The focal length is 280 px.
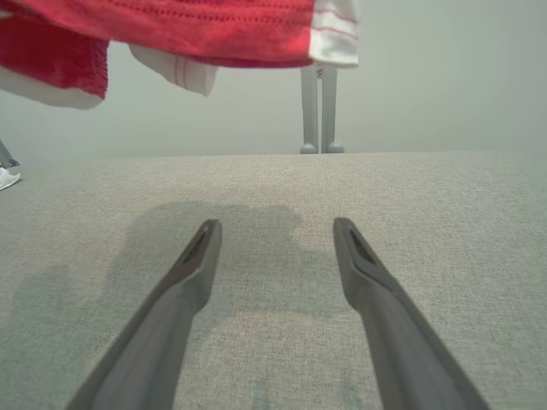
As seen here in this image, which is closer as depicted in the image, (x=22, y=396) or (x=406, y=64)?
(x=22, y=396)

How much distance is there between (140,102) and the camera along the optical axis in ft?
2.36

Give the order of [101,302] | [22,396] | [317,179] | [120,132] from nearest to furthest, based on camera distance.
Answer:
[22,396]
[101,302]
[317,179]
[120,132]

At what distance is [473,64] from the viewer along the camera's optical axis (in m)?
0.56

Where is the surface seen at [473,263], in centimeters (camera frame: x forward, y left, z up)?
(21.7, -15.4, -4.6)

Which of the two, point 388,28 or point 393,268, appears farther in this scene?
point 388,28

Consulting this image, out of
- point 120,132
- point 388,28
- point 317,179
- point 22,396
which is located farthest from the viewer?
point 120,132

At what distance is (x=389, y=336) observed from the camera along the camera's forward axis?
0.07 meters

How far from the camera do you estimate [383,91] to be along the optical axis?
62.0 centimetres

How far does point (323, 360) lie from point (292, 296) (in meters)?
0.05

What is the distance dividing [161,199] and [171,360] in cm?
29.0

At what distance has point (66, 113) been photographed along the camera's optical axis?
0.77 m

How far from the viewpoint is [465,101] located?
600 millimetres

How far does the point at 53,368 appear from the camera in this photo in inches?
7.19

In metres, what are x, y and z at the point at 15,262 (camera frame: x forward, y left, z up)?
(0.269, 0.259, -0.058)

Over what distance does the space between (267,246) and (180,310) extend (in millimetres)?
178

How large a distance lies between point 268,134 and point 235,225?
1.600ft

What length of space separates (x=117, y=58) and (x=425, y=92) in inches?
28.09

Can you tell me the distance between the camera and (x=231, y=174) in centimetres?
37.1

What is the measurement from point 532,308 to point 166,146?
803 mm

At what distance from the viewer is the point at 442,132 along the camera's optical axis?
0.65 meters

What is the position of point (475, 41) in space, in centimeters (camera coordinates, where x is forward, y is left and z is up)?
(53.5, -39.0, 31.5)
